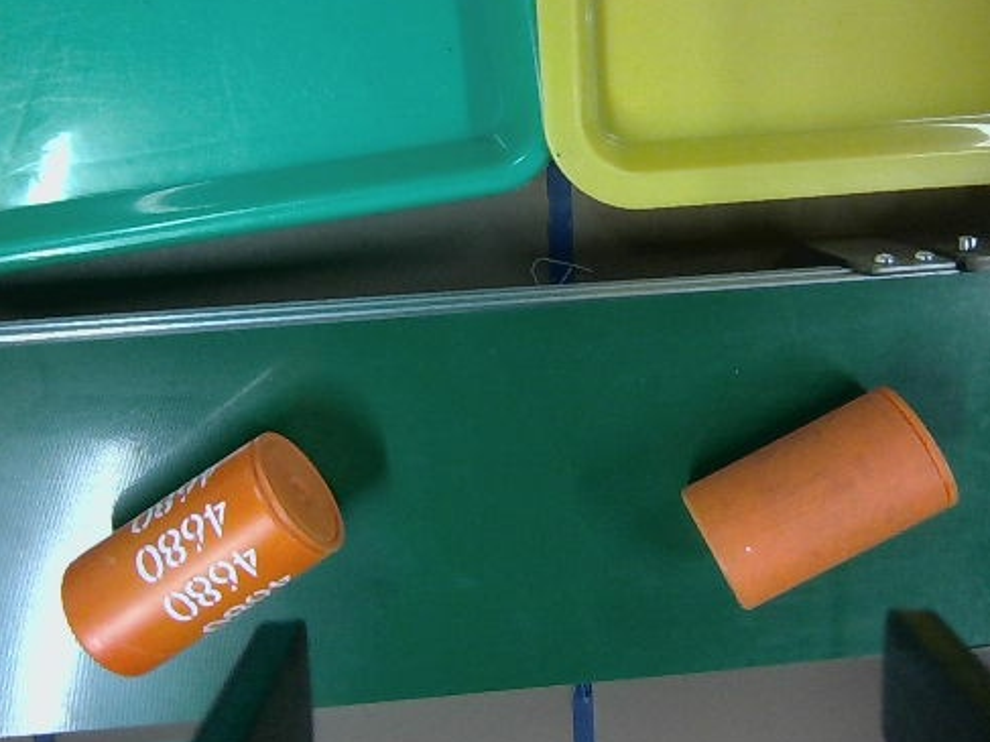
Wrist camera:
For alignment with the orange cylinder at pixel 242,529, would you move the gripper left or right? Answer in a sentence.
I'd say left.
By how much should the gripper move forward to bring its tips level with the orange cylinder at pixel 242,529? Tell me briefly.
13.4 centimetres along the approach axis.
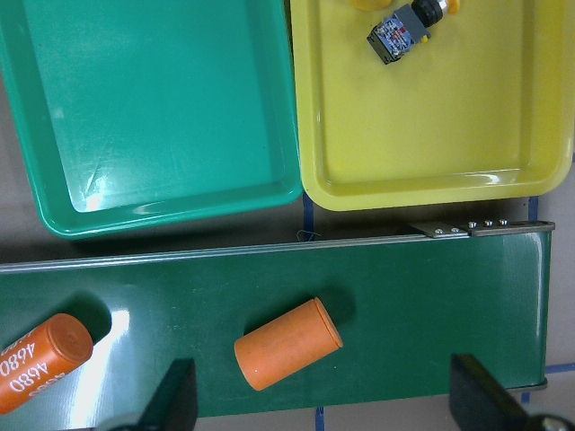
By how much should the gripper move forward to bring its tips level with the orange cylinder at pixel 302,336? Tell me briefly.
17.7 centimetres along the approach axis.
